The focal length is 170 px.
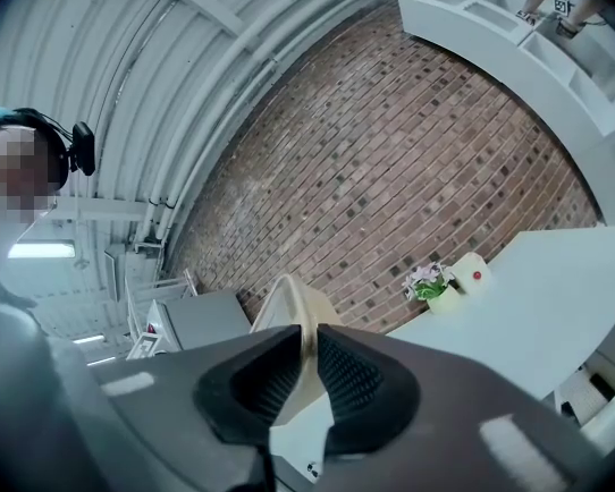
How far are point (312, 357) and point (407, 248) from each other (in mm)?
717

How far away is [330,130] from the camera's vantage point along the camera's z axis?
2.685 ft

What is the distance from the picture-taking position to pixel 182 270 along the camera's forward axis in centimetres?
172.8

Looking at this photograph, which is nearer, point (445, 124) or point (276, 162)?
point (445, 124)

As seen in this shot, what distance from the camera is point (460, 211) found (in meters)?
0.562

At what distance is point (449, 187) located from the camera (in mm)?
575

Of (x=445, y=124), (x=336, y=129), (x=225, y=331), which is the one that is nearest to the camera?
(x=445, y=124)

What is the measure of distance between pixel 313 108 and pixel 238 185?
0.733 metres

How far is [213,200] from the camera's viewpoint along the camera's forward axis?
4.418 feet

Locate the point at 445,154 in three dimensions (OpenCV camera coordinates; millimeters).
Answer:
(595, -393, 568)

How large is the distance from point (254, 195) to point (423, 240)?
1.008m

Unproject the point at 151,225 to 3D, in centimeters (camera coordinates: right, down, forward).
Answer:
(-161.4, -21.0, 141.7)

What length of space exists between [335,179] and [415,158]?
0.392m

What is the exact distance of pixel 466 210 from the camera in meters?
0.547

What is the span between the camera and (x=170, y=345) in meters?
0.646

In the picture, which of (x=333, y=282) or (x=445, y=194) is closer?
(x=445, y=194)

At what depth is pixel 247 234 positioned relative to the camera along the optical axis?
1.137 m

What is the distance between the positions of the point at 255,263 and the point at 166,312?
0.602m

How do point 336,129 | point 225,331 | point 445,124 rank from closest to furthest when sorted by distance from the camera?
point 445,124 → point 336,129 → point 225,331

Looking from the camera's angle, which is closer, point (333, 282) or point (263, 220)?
point (333, 282)

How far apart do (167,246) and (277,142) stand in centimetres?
198.5

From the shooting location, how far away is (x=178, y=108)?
3.092 feet

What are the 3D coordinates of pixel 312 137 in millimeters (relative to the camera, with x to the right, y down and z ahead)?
(28, -611, 871)
